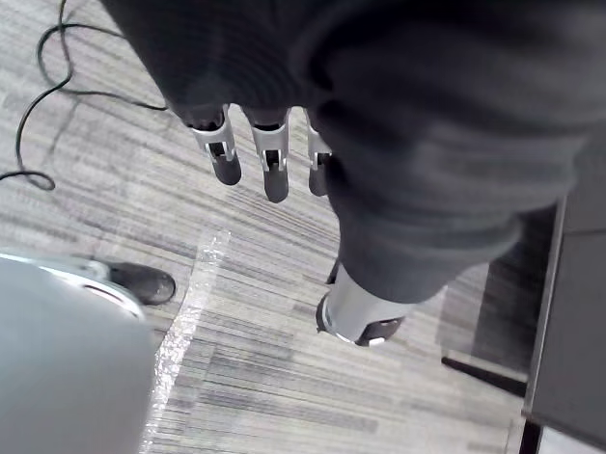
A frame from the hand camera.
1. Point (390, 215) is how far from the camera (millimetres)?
That's 59 millimetres.
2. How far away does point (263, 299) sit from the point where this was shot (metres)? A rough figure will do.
Around 0.63 metres.
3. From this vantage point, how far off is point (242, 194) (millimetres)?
It's 629 millimetres away.
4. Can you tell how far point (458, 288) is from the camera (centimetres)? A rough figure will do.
Estimated at 87 centimetres.
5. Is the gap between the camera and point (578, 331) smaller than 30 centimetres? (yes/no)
no
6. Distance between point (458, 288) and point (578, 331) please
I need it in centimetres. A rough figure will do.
roughly 35 centimetres
